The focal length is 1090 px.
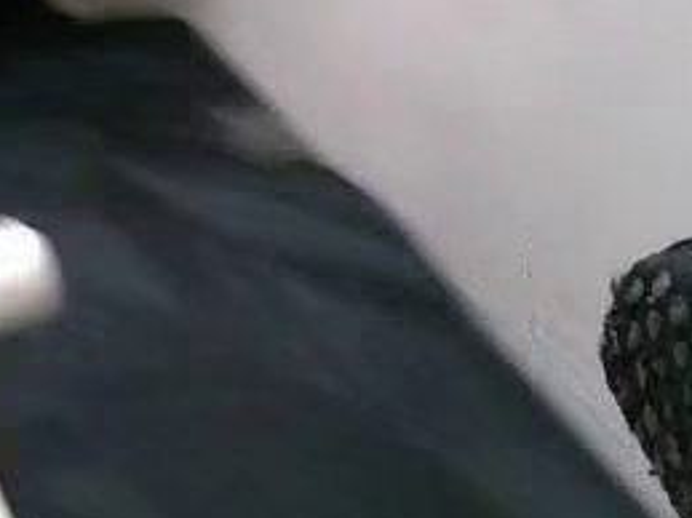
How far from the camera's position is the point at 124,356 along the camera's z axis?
0.362 m

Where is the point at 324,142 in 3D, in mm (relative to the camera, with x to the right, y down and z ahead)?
(-10, -51, 482)

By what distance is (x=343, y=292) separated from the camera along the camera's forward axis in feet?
1.377

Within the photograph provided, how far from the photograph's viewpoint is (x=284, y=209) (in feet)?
1.559

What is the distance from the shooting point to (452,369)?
38.9cm

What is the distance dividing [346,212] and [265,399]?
0.443 ft

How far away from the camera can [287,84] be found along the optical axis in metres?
0.512

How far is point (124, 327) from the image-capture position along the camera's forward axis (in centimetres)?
37.7

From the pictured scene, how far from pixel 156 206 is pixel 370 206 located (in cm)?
9.1

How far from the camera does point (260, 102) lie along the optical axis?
0.546m

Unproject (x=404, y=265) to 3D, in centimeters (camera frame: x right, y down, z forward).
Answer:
(2.2, 0.3, 43.8)

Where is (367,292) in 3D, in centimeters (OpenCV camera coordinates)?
(0.7, 1.3, 42.2)

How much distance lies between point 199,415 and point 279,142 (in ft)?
0.695

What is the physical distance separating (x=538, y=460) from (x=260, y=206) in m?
0.178

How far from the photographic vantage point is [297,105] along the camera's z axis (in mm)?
504

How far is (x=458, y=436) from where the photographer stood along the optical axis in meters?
0.356
